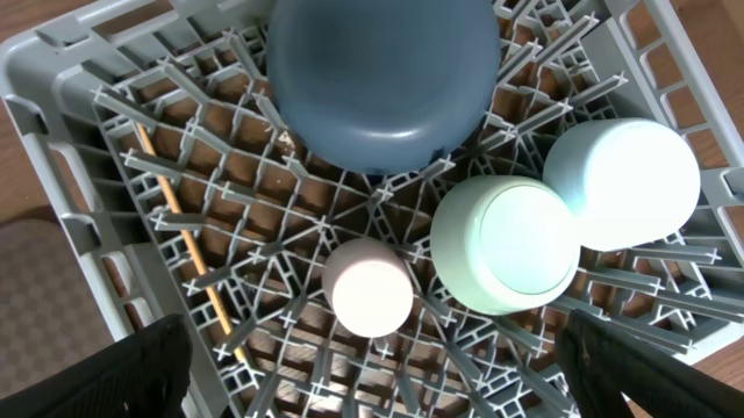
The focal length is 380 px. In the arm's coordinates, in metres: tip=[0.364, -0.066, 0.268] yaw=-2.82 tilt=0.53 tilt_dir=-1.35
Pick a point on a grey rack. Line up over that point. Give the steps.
Grey rack: pixel (101, 74)
Going straight down, the gripper lands at: (356, 280)
Error right in the image: about -0.228 m
Error up in the image: about 0.175 m
Image right, in the arm's axes = (cos(yaw), sin(yaw)) = (cos(-2.82), sin(-2.82)) = (-0.949, -0.316)
Image up, in the arm's axes = (-sin(yaw), cos(yaw)) = (0.316, -0.949)
Move = error right * image right + error up * image up = -0.228 * (-0.949, -0.316) + 0.175 * (0.316, -0.949) = (0.272, -0.094) m
New position = tip + move = (0.364, -0.066) + (0.272, -0.094) = (0.636, -0.160) m
Distance to move = sqrt(0.272^2 + (-0.094)^2) = 0.288 m
Already lined up (within 0.02 m)? 0.288 >= 0.02, so no
